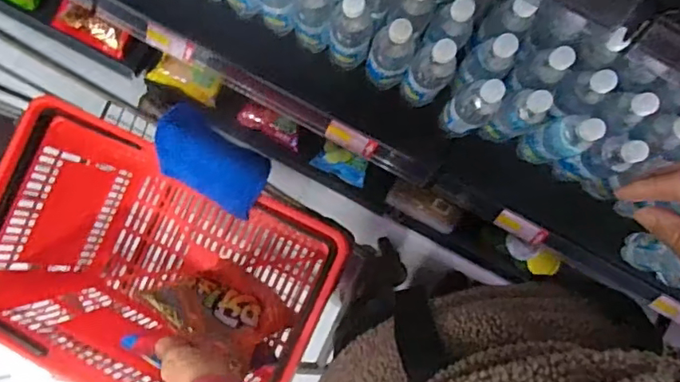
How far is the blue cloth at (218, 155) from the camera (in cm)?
66.4
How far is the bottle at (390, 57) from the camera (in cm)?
82.6
